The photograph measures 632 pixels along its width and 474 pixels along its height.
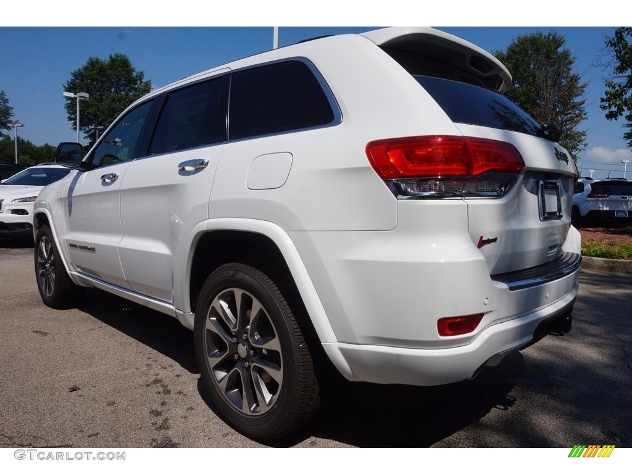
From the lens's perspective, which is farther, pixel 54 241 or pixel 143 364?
pixel 54 241

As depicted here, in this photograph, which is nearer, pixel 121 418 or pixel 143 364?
pixel 121 418

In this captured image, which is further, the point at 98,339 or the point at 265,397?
the point at 98,339

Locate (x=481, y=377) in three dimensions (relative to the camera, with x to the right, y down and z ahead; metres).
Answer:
(1.08, 0.92, 3.26)

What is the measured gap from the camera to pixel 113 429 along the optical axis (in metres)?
2.52

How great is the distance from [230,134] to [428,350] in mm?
1569

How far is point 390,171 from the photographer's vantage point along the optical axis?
1918 millimetres

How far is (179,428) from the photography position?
2.55 meters

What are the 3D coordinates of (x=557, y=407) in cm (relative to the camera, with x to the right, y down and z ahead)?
(138, 97, 284)

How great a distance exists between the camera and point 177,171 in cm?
287

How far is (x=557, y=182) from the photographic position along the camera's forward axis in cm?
255

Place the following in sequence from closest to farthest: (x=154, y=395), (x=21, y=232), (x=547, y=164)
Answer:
(x=547, y=164) < (x=154, y=395) < (x=21, y=232)

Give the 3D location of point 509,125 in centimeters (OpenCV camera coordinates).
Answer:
(93, -54, 239)

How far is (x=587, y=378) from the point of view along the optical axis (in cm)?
327

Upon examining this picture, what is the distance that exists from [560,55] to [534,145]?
23.9 metres

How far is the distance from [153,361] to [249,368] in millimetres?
1324

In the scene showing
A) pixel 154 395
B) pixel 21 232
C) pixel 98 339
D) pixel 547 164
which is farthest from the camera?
pixel 21 232

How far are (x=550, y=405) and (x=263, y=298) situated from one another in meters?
1.83

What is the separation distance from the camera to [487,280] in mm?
1924

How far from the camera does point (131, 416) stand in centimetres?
266

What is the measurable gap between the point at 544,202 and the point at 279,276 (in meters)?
1.31

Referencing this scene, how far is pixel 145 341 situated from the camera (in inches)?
155

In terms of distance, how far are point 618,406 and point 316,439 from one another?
1783mm
